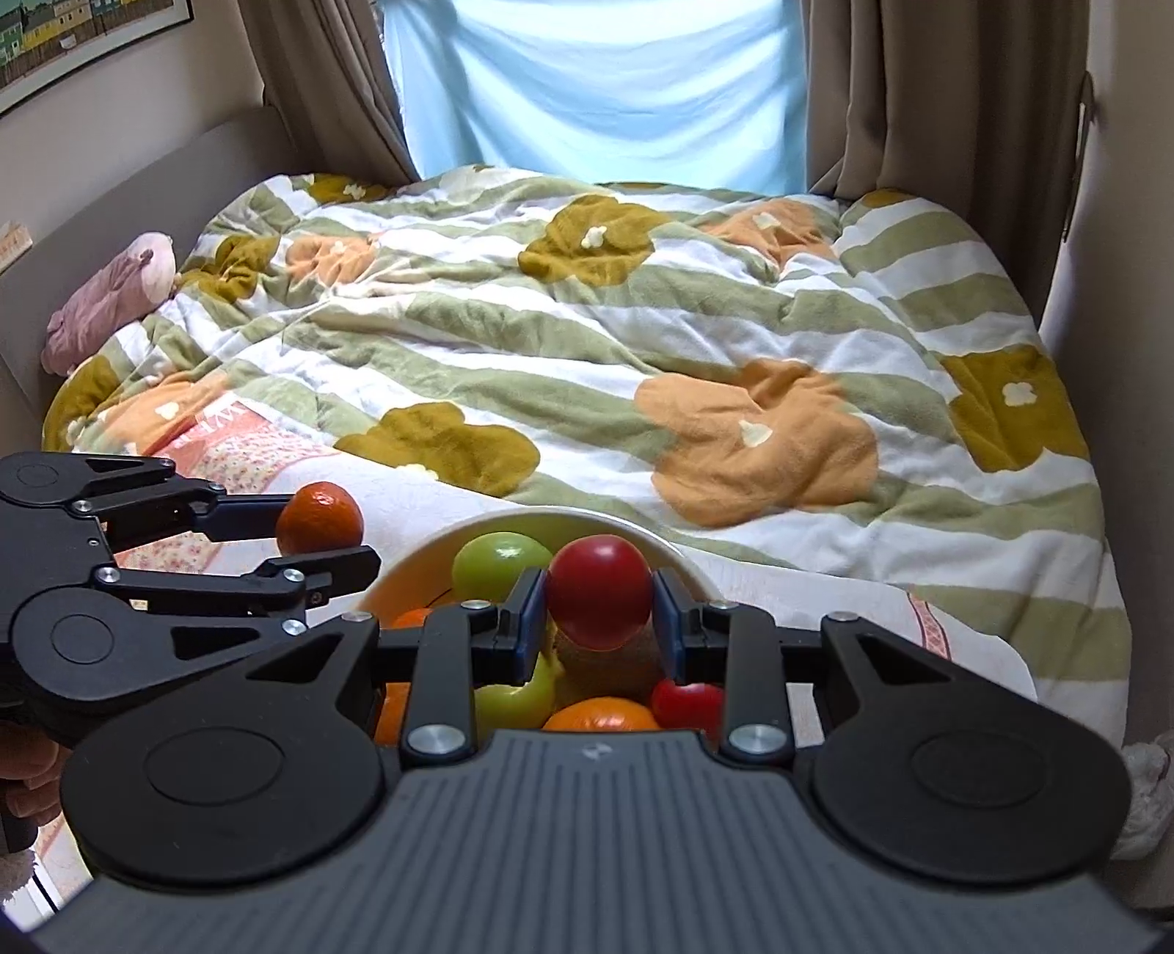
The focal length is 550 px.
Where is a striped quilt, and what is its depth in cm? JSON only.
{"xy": [805, 382], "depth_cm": 63.0}
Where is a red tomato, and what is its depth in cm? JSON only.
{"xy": [601, 581], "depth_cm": 13.2}
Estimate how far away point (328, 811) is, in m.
0.041
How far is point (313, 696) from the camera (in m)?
0.061
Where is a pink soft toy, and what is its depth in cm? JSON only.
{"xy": [140, 266], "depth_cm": 82.2}
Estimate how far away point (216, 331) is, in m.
0.909
